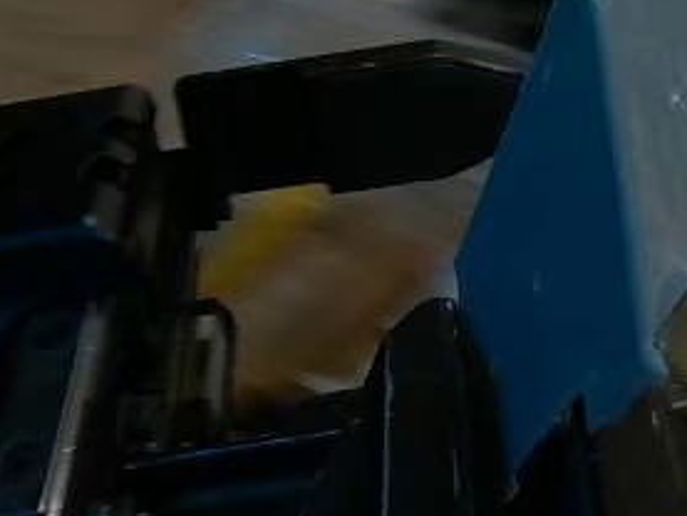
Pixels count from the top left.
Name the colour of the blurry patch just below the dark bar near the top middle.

Yellow

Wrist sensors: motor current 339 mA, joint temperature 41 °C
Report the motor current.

339 mA

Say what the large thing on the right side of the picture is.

It is a solid object with a flat blue face and a greyish side.

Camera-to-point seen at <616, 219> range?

2.6 inches

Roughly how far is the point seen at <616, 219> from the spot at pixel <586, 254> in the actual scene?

0.2 inches

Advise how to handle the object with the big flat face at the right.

Grip it gently but firmly

